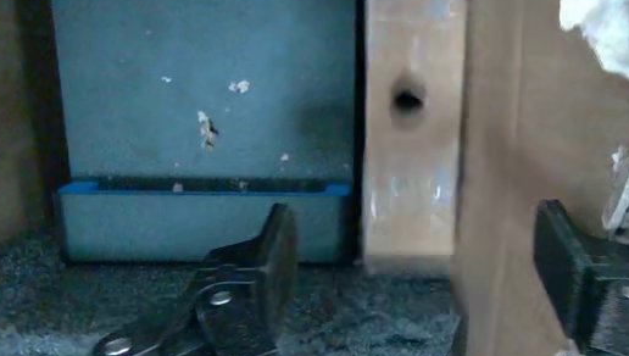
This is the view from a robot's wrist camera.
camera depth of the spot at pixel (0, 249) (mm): 302
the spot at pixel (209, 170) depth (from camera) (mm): 297
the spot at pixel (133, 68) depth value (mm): 290
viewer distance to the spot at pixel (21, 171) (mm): 316
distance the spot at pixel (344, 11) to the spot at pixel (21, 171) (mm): 198
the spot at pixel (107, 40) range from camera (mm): 289
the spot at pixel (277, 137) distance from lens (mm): 292
